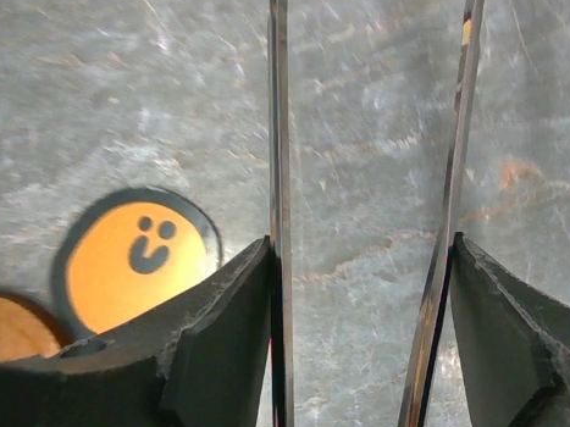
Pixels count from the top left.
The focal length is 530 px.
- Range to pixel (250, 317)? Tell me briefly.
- The estimated depth of pixel (250, 317) from the camera is 0.118 m.
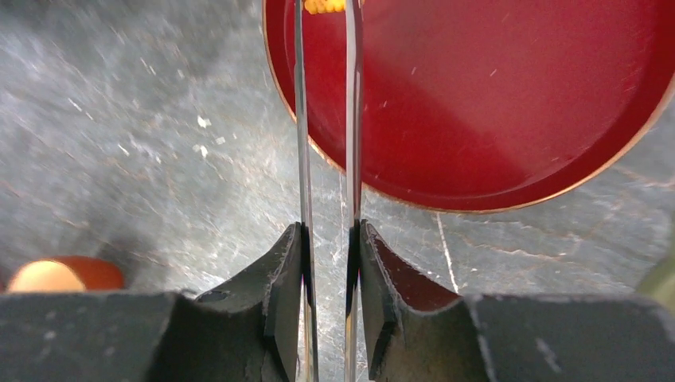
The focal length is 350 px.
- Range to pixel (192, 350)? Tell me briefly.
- The estimated depth of pixel (192, 350) from the camera is 0.038 m.
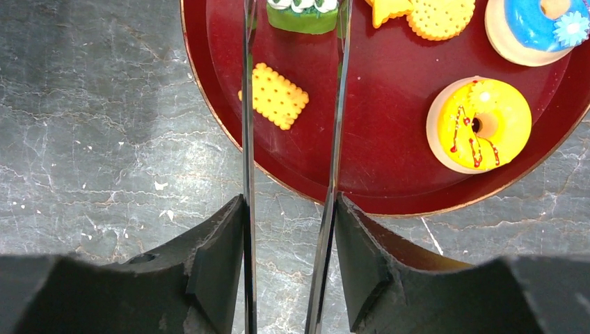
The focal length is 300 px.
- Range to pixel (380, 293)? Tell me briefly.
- The estimated depth of pixel (380, 293) from the camera is 0.072 m.
